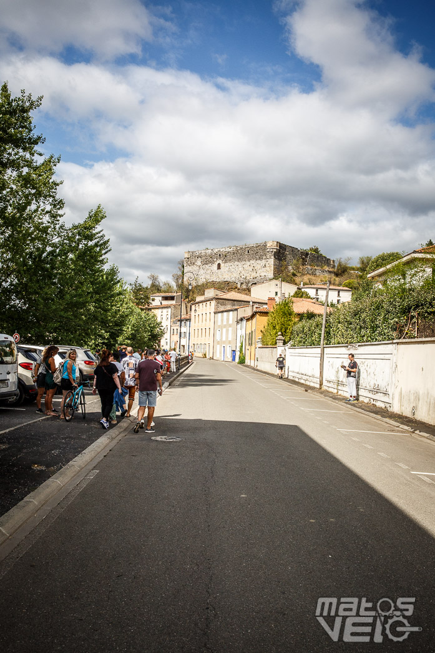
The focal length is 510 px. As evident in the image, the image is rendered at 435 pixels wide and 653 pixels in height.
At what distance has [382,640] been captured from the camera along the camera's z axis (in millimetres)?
3043

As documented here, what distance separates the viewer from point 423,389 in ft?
47.3

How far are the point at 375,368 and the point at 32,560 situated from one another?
54.6 feet

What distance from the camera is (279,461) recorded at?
7918mm

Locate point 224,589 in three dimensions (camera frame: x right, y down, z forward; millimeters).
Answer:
(47, 1811, 3535)

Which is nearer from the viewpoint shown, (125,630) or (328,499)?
(125,630)

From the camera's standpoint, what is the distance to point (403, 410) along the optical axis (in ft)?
52.7

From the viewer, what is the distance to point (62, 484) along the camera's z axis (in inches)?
243

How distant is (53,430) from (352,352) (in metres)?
15.3

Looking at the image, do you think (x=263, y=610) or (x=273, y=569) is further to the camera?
(x=273, y=569)

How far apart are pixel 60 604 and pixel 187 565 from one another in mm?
997

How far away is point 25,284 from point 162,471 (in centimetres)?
2040

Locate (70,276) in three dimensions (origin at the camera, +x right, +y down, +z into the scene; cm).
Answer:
(-765, -259, 2666)

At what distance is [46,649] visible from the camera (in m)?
2.80

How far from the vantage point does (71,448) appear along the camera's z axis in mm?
8172

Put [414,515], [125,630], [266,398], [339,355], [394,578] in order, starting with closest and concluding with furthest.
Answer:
1. [125,630]
2. [394,578]
3. [414,515]
4. [266,398]
5. [339,355]

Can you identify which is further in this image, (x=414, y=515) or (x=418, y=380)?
(x=418, y=380)

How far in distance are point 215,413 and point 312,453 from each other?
5.71 metres

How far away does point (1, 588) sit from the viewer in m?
3.51

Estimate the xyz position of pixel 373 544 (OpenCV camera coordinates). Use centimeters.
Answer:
(137, 192, 452)

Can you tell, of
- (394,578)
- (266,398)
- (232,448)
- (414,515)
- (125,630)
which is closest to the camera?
(125,630)

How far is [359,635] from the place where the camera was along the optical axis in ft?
10.2

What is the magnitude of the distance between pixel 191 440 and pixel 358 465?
3175 mm
